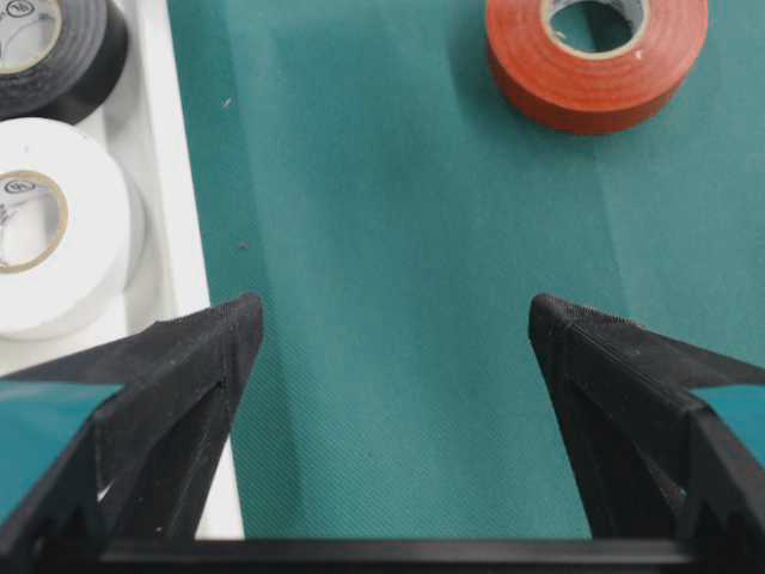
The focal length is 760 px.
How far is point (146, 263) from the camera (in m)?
0.269
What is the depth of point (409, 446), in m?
0.247
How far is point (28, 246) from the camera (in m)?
0.273
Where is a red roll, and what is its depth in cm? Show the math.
Pixel: (599, 90)
Edges: (491, 67), (690, 67)
Apparent size = 690 - 491 = 199 px
Physical size ≈ 6.4 cm
Distance from the camera = focal length * physical size / apparent size = 760 * 6.4 / 199 = 24.4 cm
